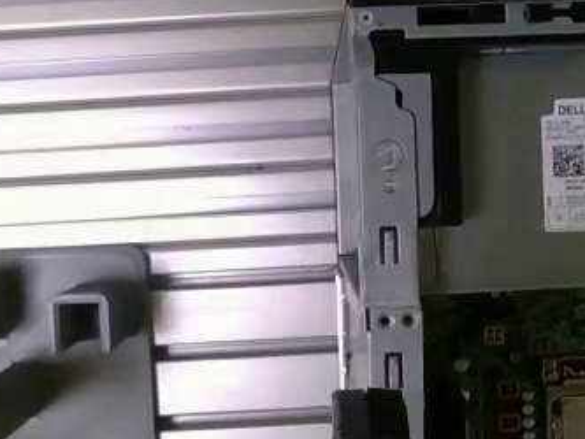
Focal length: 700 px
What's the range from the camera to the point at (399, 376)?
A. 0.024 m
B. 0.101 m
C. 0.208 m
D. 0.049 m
C.
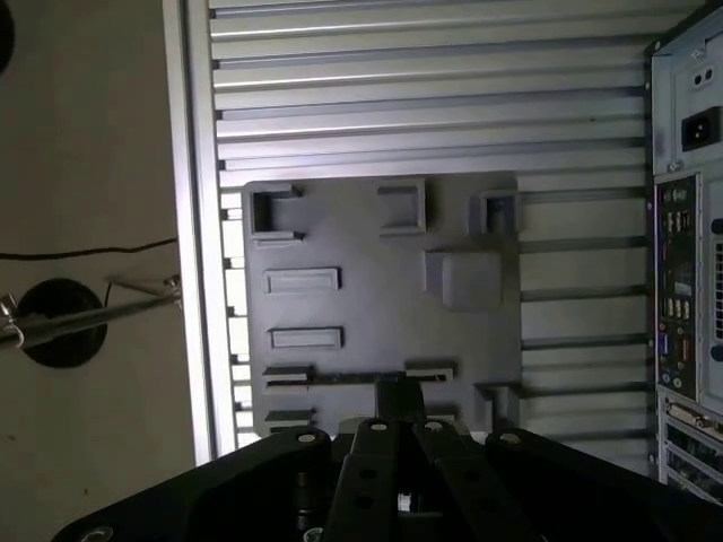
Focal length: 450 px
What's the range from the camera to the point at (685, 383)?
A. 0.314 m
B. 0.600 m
A.
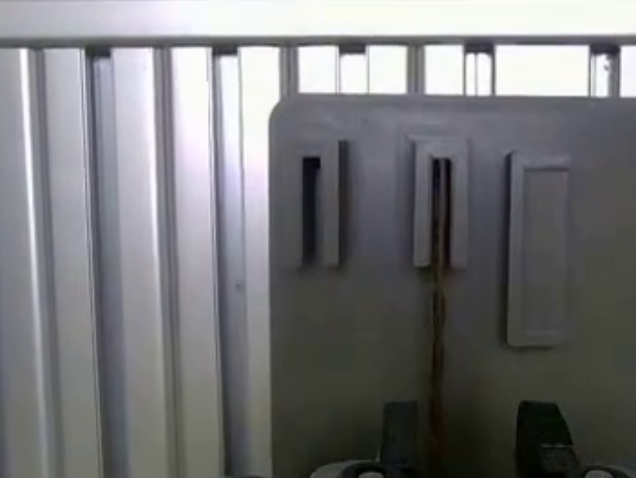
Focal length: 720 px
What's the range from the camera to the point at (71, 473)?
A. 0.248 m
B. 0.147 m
A.
